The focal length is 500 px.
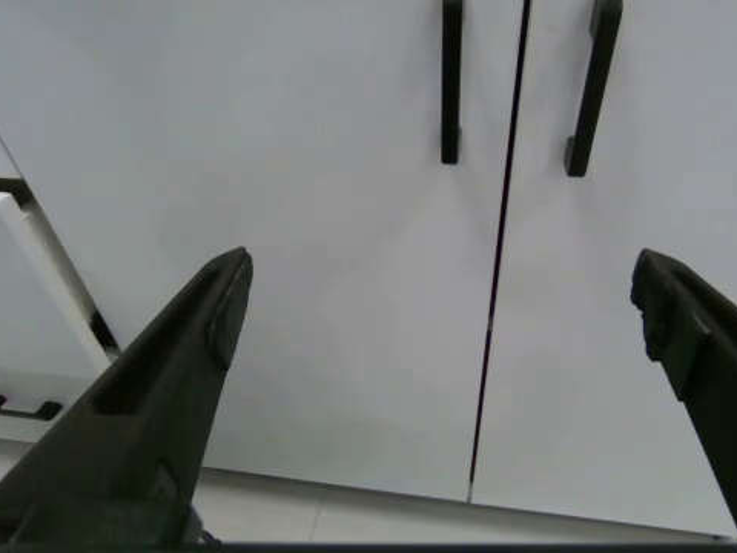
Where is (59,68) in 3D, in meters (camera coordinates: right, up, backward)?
(-0.212, 0.144, -0.362)

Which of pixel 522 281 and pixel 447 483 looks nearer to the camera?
pixel 522 281

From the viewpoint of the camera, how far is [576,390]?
43.7cm

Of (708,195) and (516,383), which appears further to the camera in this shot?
(516,383)

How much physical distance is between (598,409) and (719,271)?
17.1 centimetres

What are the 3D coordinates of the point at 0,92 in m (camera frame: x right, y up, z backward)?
(-0.266, 0.134, -0.386)

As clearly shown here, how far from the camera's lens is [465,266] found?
0.39m

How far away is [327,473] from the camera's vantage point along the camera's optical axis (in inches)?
24.85

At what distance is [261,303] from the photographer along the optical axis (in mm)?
476

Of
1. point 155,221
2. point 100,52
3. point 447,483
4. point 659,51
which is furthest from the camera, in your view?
point 447,483

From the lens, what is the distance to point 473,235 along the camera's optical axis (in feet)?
1.21

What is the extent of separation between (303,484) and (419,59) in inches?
21.89

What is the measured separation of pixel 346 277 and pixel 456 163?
154 millimetres

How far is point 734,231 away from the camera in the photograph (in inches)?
12.49

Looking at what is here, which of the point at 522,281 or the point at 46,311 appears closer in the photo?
the point at 522,281

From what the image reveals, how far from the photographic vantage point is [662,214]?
0.32 m

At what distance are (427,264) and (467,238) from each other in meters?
0.04

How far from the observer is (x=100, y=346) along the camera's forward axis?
1.869 feet

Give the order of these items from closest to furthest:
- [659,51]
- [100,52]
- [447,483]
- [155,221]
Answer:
1. [659,51]
2. [100,52]
3. [155,221]
4. [447,483]

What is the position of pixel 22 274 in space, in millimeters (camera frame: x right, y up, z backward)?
(-327, 2, -502)

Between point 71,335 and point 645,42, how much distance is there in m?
0.57

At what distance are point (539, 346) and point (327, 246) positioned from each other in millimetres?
197

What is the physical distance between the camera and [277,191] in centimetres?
39.5
